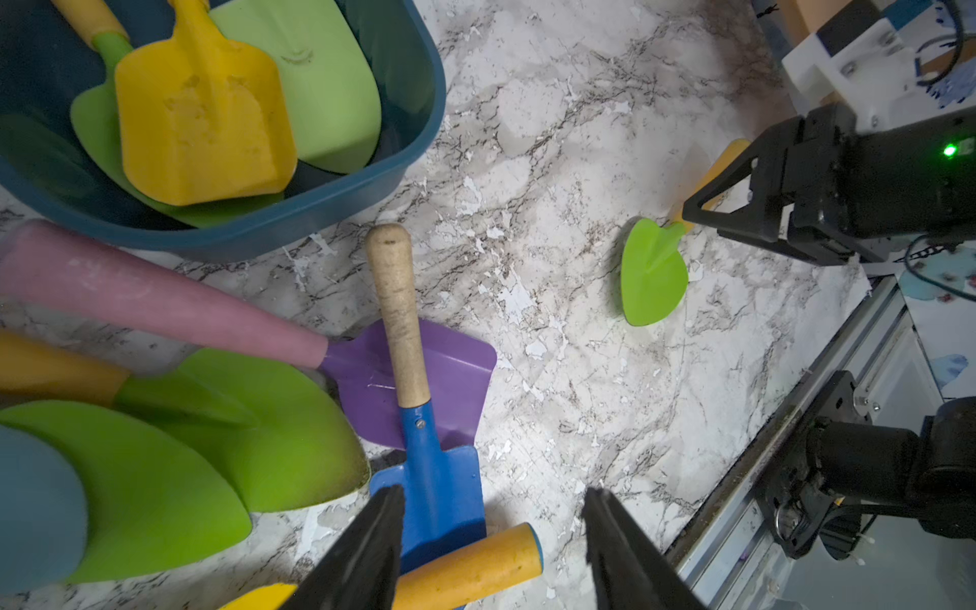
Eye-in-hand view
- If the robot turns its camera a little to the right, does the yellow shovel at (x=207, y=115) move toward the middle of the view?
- No.
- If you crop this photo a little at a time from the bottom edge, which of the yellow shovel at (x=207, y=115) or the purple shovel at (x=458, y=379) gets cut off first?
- The purple shovel.
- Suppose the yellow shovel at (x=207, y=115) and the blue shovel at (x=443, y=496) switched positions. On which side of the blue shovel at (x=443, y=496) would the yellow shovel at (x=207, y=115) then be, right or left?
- Right.
